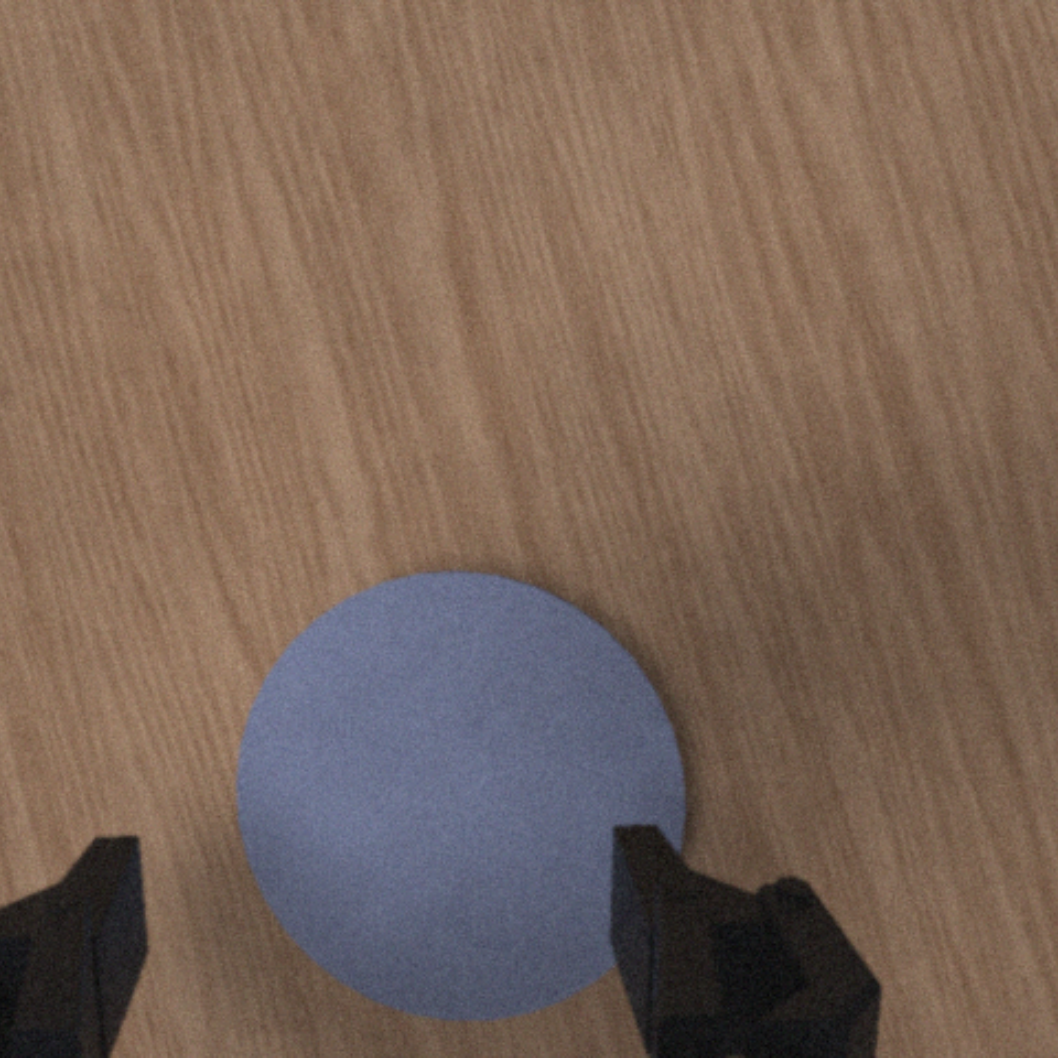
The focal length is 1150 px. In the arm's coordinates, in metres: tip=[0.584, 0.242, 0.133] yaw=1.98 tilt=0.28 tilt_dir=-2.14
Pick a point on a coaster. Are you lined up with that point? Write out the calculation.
Coaster: at (452, 792)
Where the gripper would land: (438, 779)
Error right in the picture ≈ 0.003 m
Error up in the picture ≈ -0.003 m
Picture right, in the arm's axes = (cos(yaw), sin(yaw)) = (cos(1.98), sin(1.98)) = (-0.398, 0.917)
Picture up, in the arm's axes = (-sin(yaw), cos(yaw)) = (-0.917, -0.398)
Move = error right * picture right + error up * picture up = 0.003 * (-0.398, 0.917) + (-0.003) * (-0.917, -0.398) = (0.002, 0.004) m
New position = tip + move = (0.584, 0.242) + (0.002, 0.004) = (0.586, 0.246) m
Length of the move = sqrt(0.002^2 + 0.004^2) = 0.004 m
Lined up (within 0.02 m)? 0.004 < 0.02, so yes
